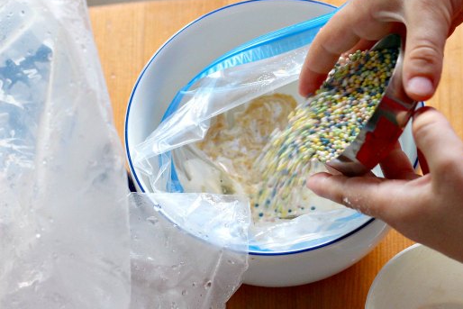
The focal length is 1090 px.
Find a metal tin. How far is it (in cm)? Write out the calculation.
Location: (378, 122)
Opposite edges: (357, 174), (400, 37)
Apparent span = sqrt((400 - 357)^2 + (174 - 37)^2) = 144 px
True span ≈ 8.0 cm
Depth = focal length * true span / apparent span = 1090 * 8.0 / 144 = 60.6 cm
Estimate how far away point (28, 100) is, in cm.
63.1
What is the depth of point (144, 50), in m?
0.79
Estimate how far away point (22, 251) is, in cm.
61.5
